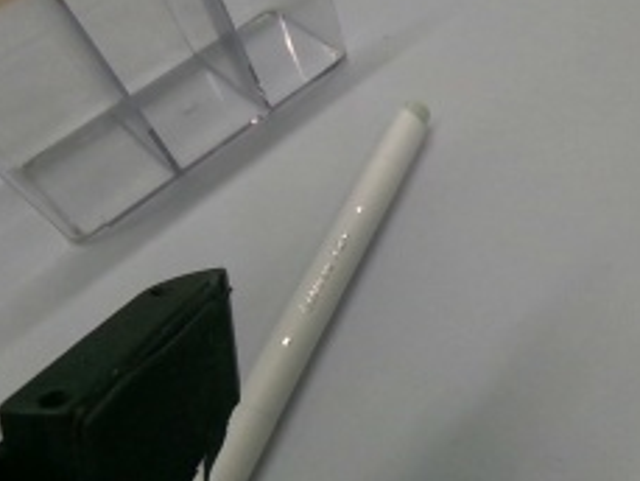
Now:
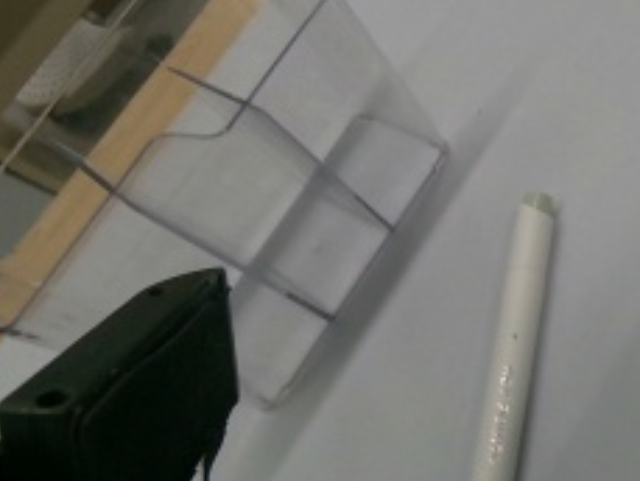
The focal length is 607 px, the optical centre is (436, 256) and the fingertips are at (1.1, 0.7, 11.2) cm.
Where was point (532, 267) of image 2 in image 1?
[395, 159]
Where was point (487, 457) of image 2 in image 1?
[300, 304]
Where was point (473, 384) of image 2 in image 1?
[308, 246]
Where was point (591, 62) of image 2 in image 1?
[497, 23]
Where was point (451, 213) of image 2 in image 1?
[331, 110]
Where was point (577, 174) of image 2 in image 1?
[461, 105]
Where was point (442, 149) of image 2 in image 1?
[341, 57]
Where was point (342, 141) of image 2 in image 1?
[250, 24]
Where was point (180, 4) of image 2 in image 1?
out of view
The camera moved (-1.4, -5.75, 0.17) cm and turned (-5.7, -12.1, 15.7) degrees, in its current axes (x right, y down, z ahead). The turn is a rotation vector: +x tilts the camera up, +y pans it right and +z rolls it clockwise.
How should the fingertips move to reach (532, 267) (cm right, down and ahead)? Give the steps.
Match in image 1: (395, 159)
Lens distortion: small
Corrected for the turn = (395, 159) rotated by (5.7, 12.1, -15.7) degrees = (489, 93)
Parallax in y = 93 - 267 = -174 px
Pixels from centre = 93 - 256 = -163 px
Depth = (focal length * move down - pixels from centre * move ahead) / parallax = (607 * (-5.75) - (-163) * 0.17) / (-174) = (-3490.25 - (-27.71)) / (-174) = -3462.54 / (-174) = 19.9 cm
Right of the camera = (x - centre x) * depth / focal length = (532 - 436) * 19.9 / 607 = 3.1 cm
Down from the camera = (y - centre y) * depth / focal length = (267 - 256) * 19.9 / 607 = 0.4 cm
From the fingertips = (right, down, depth) - fingertips = (3.1, 0.4, 19.9) - (1.1, 0.7, 11.2) = (2.0, -0.3, 8.7) cm
Is that point where the fingertips would close? no
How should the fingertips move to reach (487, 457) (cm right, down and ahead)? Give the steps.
Match in image 1: (300, 304)
Lens distortion: small
Corrected for the turn = (300, 304) rotated by (5.7, 12.1, -15.7) degrees = (439, 260)
Parallax in y = 260 - 457 = -197 px
Pixels from centre = 260 - 256 = 4 px
Depth = (focal length * move down - pixels from centre * move ahead) / parallax = (607 * (-5.75) - 4 * 0.17) / (-197) = (-3490.25 - 0.68) / (-197) = -3490.93 / (-197) = 17.7 cm
Right of the camera = (x - centre x) * depth / focal length = (487 - 436) * 17.7 / 607 = 1.5 cm
Down from the camera = (y - centre y) * depth / focal length = (457 - 256) * 17.7 / 607 = 5.9 cm
From the fingertips = (right, down, depth) - fingertips = (1.5, 5.9, 17.7) - (1.1, 0.7, 11.2) = (0.4, 5.2, 6.5) cm
Is that point where the fingertips would close? no
